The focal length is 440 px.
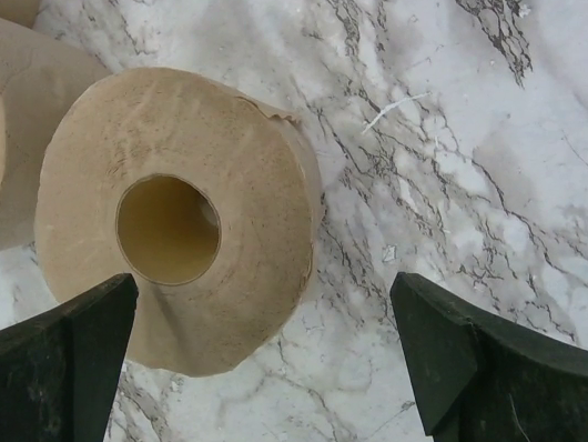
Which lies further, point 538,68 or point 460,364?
point 538,68

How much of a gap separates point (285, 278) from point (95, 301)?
0.213 feet

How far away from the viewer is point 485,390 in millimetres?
85

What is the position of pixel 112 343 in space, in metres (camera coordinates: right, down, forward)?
(-0.053, 0.036, 0.125)

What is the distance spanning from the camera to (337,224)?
0.26 m

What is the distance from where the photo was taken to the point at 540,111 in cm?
23.8

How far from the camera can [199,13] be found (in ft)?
0.80

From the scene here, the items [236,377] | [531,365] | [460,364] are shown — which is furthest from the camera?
[236,377]

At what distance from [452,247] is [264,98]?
0.14m

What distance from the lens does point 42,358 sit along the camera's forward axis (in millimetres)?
88

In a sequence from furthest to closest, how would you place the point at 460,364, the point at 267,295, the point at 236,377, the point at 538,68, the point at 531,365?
1. the point at 236,377
2. the point at 538,68
3. the point at 267,295
4. the point at 460,364
5. the point at 531,365

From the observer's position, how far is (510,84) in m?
0.24

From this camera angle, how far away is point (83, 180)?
0.16 m

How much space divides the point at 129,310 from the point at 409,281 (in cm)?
9.0

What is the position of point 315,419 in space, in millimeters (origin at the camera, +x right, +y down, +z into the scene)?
(14, 129, 282)

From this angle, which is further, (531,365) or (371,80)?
(371,80)

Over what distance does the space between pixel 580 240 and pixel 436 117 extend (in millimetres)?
108

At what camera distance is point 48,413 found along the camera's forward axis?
9.0 cm

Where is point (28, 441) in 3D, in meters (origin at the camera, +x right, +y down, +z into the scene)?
(-0.052, 0.043, 0.083)

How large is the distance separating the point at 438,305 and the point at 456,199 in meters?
0.15

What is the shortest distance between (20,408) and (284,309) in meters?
0.09

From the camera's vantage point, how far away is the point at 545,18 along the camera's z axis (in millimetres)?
230

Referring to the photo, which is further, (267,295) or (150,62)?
(150,62)
